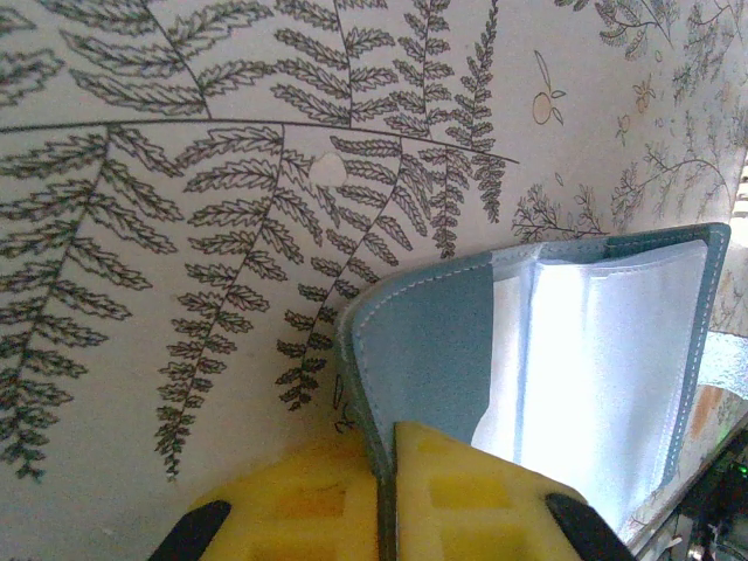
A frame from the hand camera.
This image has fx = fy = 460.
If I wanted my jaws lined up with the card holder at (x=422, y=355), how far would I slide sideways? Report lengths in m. 0.007 metres right
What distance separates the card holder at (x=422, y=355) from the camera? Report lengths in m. 0.095 metres
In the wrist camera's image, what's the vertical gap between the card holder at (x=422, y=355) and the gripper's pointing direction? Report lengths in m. 0.016 metres up
